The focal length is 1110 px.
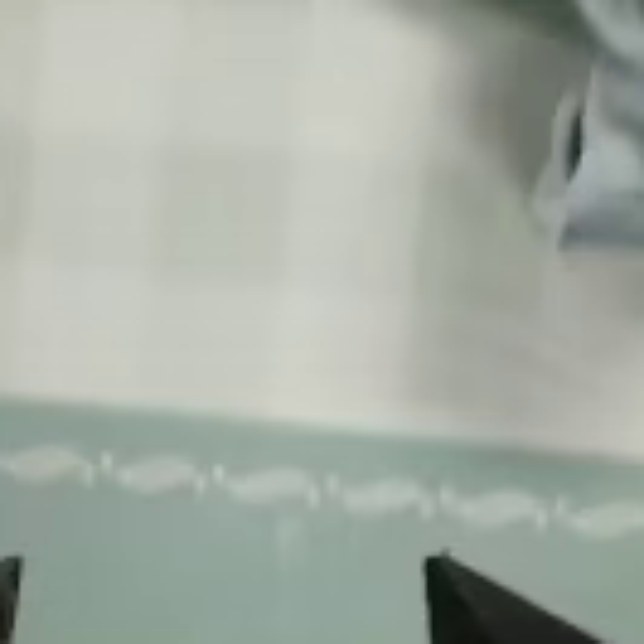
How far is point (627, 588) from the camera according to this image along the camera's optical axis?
35.4 cm

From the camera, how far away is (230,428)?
0.35m

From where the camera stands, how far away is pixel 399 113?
0.35 meters

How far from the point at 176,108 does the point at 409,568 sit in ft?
0.53

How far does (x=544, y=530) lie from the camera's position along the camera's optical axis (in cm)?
35.2

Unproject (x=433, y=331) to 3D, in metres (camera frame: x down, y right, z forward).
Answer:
(0.003, 0.034, 0.349)

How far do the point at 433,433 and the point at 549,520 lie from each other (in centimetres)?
4.5

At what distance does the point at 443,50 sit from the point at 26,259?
14.3 centimetres

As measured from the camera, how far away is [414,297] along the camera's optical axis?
0.35 meters

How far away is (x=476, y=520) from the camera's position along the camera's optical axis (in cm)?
35.1

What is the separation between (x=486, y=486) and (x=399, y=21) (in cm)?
14.5

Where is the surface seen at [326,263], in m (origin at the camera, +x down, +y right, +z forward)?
(-0.018, 0.001, 0.347)

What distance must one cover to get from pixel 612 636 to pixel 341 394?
113 mm

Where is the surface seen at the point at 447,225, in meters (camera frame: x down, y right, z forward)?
(-0.030, 0.038, 0.348)

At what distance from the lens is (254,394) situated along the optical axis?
347 millimetres

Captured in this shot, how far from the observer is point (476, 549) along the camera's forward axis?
0.35m

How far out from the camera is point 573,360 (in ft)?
1.15

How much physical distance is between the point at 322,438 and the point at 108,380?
69 mm
